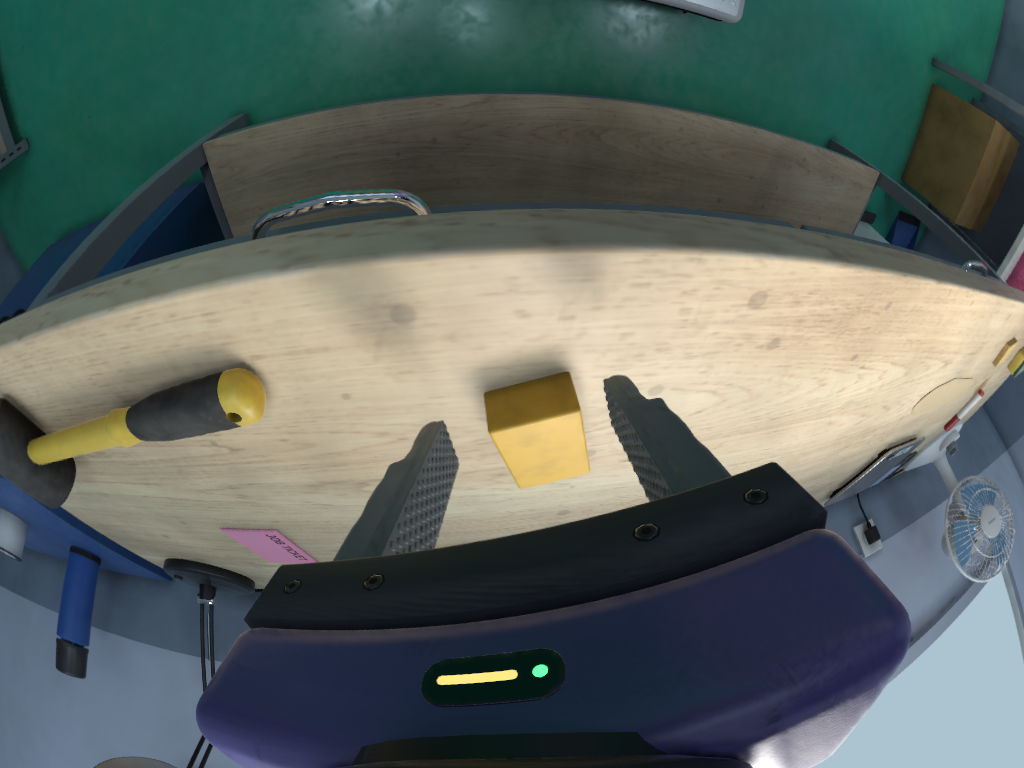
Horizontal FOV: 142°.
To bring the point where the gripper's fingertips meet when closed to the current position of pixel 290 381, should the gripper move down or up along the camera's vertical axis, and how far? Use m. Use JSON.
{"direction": "up", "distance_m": 0.019}

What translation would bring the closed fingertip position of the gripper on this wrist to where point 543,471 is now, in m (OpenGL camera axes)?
(0.012, -0.038, -0.072)

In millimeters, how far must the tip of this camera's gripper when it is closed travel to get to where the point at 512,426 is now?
29

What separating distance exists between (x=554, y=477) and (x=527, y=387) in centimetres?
7.5

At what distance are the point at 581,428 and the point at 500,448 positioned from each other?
0.046 meters

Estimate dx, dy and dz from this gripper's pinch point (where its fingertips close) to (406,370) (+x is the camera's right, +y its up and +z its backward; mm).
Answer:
(-62, 25, -24)

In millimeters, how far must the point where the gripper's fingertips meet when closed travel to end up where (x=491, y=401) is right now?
45

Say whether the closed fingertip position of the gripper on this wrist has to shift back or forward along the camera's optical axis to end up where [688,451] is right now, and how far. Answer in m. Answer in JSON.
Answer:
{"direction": "back", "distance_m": 0.084}

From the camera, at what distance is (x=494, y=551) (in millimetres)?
70

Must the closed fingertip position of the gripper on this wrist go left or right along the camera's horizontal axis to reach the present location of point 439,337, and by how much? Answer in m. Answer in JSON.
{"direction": "left", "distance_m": 0.042}

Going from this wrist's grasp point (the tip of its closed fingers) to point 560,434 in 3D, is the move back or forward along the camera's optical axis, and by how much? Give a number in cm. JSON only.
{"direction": "forward", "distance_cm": 3.9}

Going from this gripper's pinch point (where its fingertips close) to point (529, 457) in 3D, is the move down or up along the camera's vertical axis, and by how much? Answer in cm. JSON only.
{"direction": "down", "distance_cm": 2.5}

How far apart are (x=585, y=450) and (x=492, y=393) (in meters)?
0.067

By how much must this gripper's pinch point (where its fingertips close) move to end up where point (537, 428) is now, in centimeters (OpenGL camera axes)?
(0.6, -0.6, -3.1)

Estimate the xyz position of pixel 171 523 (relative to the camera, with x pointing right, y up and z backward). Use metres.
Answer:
(-0.391, -0.160, -0.341)

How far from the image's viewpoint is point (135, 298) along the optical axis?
0.467ft

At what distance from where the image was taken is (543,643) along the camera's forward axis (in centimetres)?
4.7

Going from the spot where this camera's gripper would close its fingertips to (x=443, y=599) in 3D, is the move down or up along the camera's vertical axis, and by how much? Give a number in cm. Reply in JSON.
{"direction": "down", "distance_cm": 1.8}

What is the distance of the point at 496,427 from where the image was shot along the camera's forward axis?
214 millimetres

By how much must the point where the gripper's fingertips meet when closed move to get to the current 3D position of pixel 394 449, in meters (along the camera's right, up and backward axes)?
(-0.086, -0.026, -0.081)
